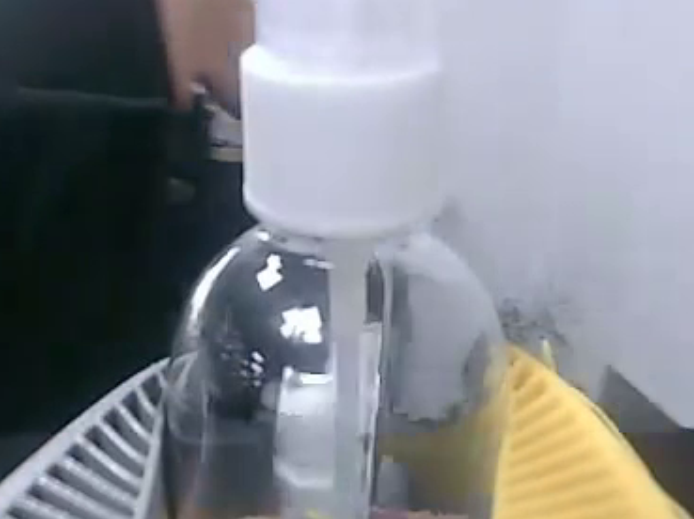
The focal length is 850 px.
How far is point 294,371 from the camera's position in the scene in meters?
0.097

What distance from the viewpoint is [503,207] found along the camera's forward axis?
175.0 cm

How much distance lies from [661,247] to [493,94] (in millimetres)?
544

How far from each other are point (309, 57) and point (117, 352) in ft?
1.805

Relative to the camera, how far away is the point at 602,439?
105 millimetres

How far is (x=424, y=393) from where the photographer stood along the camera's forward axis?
9.9 cm

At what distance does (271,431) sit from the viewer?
0.322 ft

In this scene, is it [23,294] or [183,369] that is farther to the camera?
[23,294]

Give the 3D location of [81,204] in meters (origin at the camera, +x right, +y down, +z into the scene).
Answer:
(-0.174, -0.036, 0.555)

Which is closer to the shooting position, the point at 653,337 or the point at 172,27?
the point at 172,27

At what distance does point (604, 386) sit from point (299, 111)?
149.7 cm

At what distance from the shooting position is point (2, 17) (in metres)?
0.590

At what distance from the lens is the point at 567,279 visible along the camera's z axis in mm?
1631

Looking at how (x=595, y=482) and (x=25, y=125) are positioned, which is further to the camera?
(x=25, y=125)

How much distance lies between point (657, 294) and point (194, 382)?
4.308 ft

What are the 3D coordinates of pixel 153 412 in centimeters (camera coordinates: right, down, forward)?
(-2.5, 1.9, 11.0)

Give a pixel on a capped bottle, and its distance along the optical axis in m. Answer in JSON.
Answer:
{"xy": [331, 337], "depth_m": 0.097}

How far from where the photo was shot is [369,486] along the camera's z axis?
0.098m
